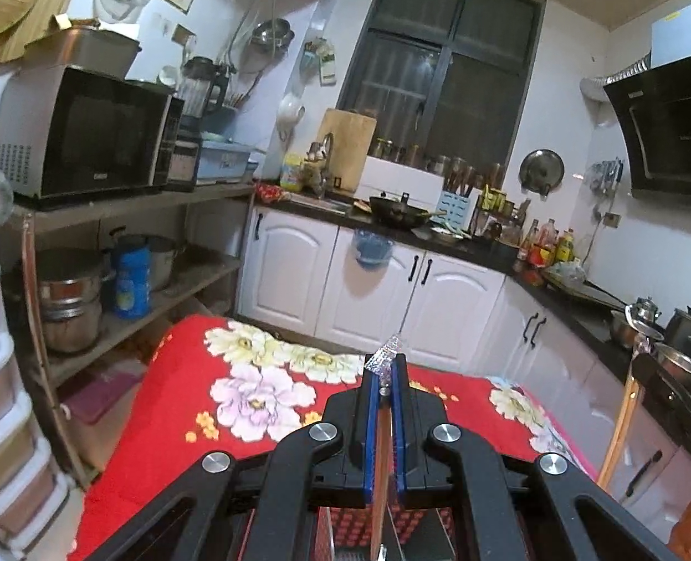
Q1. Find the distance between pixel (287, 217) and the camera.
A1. 1546 mm

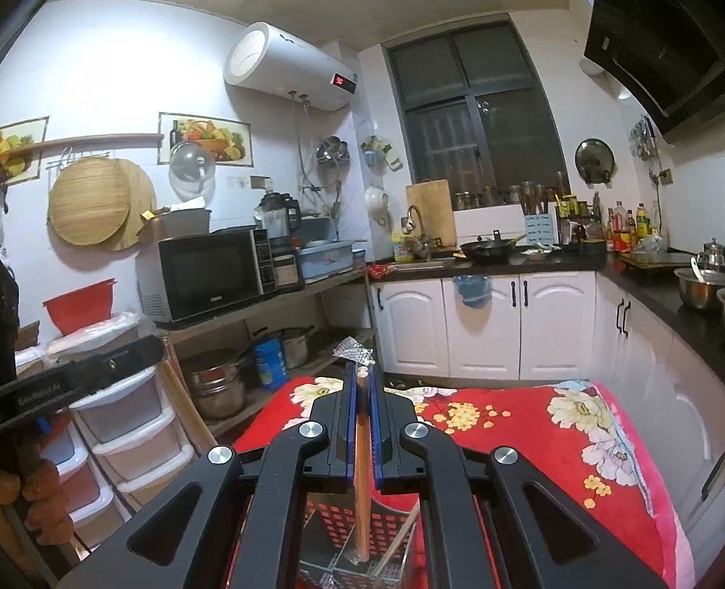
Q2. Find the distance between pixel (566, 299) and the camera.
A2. 1142 mm

